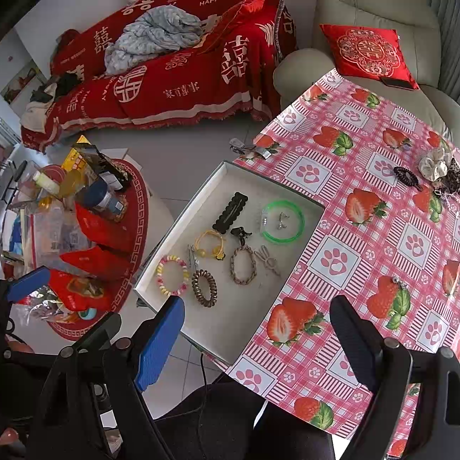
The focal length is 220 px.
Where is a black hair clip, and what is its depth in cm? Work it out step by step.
Location: (239, 200)
Opposite edges: (217, 231), (243, 195)
Size in the image = √((243 − 217)² + (231 − 195)²) = 44 px
True size ≈ 7.9 cm
Distance = focal length × true size ÷ size in the image = 220 × 7.9 ÷ 44 = 39.5 cm
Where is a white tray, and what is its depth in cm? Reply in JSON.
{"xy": [222, 329], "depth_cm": 32.3}
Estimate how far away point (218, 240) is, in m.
0.37
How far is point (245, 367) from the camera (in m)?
0.31
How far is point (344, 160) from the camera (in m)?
0.41
